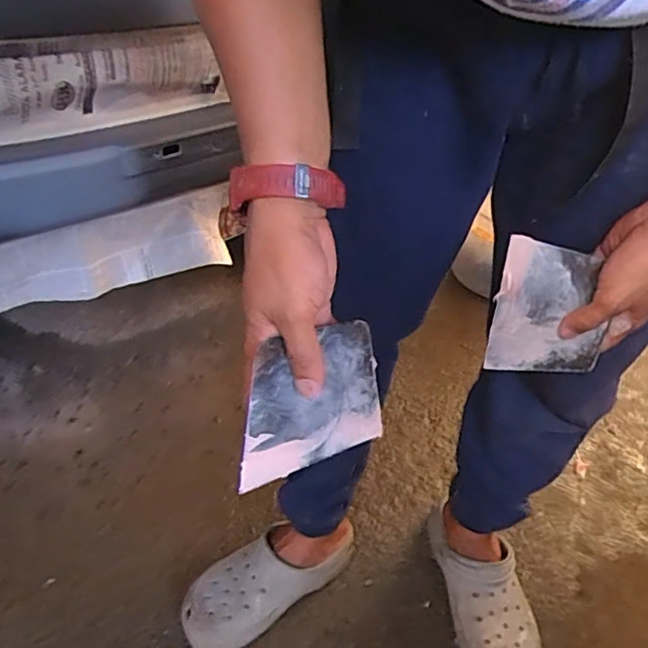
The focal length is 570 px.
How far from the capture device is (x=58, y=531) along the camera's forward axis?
0.912 m

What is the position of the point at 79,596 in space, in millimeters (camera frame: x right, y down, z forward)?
(-364, 407, 844)

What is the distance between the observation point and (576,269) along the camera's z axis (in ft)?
1.626

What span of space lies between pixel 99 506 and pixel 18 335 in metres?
0.487

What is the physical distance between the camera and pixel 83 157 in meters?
0.765

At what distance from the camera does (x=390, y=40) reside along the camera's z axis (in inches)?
18.17

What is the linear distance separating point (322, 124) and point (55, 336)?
1032 mm

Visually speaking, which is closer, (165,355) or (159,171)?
(159,171)

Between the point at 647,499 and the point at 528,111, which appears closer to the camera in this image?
the point at 528,111

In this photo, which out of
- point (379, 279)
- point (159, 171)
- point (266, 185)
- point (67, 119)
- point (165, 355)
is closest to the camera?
point (266, 185)

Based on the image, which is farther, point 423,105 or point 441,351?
point 441,351

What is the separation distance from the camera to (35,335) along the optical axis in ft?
4.028

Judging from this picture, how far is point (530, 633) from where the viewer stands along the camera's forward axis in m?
0.810

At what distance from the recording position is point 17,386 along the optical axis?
1114 mm

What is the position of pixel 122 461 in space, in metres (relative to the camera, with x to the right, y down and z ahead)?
(-0.364, 0.248, 1.022)

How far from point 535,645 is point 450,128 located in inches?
28.38

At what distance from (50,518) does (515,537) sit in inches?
30.60

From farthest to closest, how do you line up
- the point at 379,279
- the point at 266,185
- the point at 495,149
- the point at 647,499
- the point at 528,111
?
the point at 647,499, the point at 379,279, the point at 495,149, the point at 528,111, the point at 266,185

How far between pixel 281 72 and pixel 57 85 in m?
0.476

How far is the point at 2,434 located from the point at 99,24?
2.383ft

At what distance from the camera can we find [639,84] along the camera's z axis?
0.414 meters

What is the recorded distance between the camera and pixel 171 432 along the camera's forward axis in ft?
3.566

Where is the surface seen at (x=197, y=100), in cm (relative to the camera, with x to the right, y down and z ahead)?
(-19.2, -33.7, 85.4)
